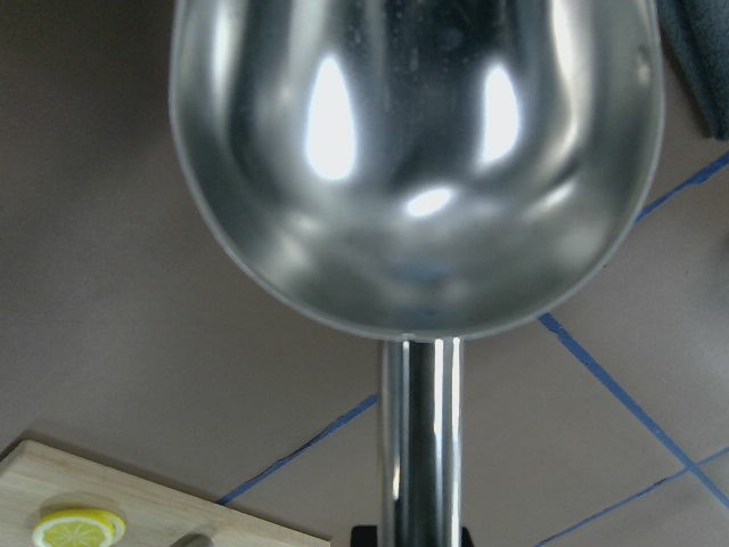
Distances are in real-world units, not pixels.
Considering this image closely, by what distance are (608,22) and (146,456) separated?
440 millimetres

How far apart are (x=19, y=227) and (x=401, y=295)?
26.0 centimetres

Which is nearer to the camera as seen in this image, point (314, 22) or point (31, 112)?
point (314, 22)

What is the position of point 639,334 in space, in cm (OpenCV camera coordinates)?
(22.7, 5.2, 43.8)

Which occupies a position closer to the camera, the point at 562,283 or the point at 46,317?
the point at 562,283

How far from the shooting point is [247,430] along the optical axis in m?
0.429

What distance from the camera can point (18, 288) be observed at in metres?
0.310

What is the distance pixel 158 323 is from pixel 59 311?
2.28 inches

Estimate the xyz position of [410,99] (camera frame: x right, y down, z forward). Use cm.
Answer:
(1.0, -3.9, 11.9)

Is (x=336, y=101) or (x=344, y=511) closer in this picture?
(x=336, y=101)

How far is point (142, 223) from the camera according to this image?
0.975ft

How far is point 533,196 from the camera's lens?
121 millimetres

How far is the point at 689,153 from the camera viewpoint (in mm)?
330

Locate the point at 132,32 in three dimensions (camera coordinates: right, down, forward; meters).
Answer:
(-0.105, -0.108, 0.236)

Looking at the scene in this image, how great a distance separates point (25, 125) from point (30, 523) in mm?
349

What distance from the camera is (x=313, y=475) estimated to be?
48.7 cm

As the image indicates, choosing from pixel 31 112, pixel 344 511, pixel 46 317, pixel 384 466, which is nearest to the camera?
pixel 384 466

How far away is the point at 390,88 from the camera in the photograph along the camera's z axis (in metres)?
0.119

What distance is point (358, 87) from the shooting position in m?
0.119

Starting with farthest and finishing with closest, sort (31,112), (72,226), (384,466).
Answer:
1. (72,226)
2. (31,112)
3. (384,466)

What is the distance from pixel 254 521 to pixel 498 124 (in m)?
0.495

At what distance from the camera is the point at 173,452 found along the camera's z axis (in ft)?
1.416

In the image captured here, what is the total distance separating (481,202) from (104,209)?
0.784 ft
